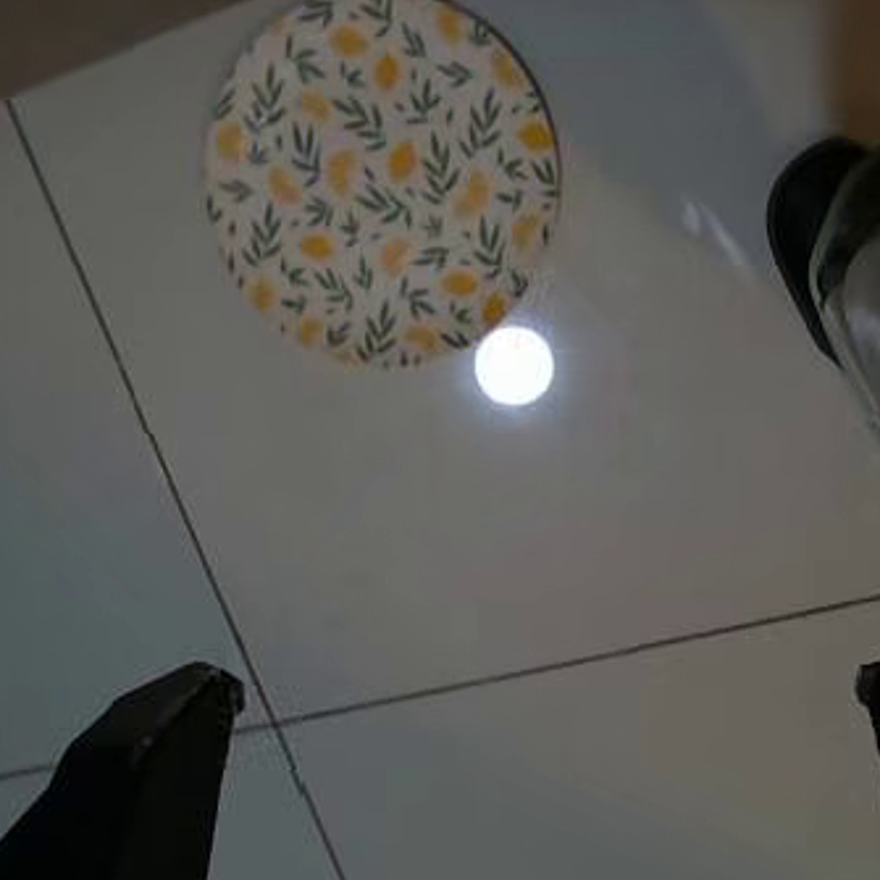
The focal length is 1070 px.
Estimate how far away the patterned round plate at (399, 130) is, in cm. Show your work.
Physical size ~ 19.6 cm
Edge pixels: (305, 345), (454, 8)
Apparent size = sqrt((454 - 305)**2 + (345 - 8)**2) = 368 px
Depth = focal length * physical size / apparent size = 1070 * 19.6 / 368 = 57.0 cm
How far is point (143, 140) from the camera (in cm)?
59.0
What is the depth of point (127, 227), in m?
0.61
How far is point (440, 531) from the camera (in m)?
0.66
